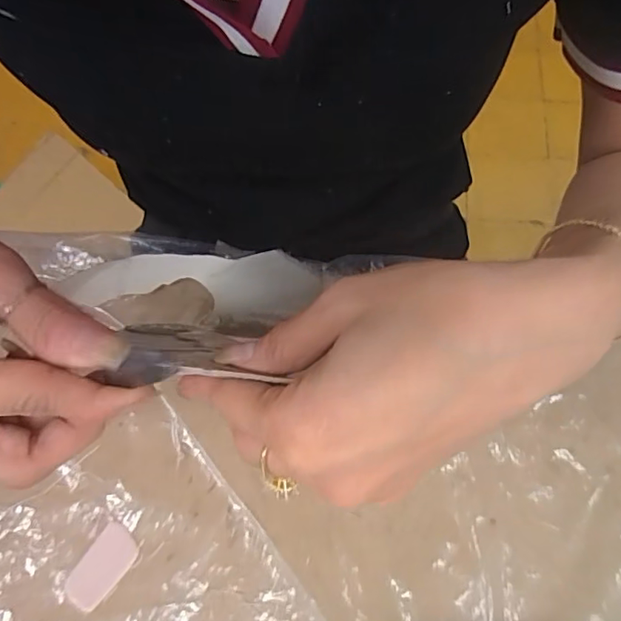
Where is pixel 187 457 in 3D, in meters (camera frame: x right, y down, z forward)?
(-0.071, 0.086, 0.326)

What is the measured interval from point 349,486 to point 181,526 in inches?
7.23

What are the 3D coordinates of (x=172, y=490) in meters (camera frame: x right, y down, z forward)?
(-0.078, 0.102, 0.320)

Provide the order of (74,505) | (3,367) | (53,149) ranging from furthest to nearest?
(53,149), (74,505), (3,367)

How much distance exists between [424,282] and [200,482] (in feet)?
0.707

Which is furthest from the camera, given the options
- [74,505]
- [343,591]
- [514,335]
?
[74,505]

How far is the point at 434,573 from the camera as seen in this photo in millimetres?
286

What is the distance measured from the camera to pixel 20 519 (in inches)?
12.48

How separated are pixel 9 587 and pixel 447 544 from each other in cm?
23.5

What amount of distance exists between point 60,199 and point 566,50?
2.666 ft

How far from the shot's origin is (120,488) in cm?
32.1

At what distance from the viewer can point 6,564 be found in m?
0.311

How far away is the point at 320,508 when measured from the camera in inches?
12.13

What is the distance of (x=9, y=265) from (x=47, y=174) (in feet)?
2.504

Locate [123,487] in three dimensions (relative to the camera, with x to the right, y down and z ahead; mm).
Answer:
(-106, 100, 321)

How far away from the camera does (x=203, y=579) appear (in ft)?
0.984

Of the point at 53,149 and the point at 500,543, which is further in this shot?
the point at 53,149

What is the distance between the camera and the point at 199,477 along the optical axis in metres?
0.322

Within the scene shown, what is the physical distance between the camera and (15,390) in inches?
7.43

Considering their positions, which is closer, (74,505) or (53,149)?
(74,505)

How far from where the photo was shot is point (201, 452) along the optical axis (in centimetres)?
32.4

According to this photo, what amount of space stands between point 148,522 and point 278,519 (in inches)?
2.86

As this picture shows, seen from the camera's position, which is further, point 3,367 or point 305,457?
point 3,367
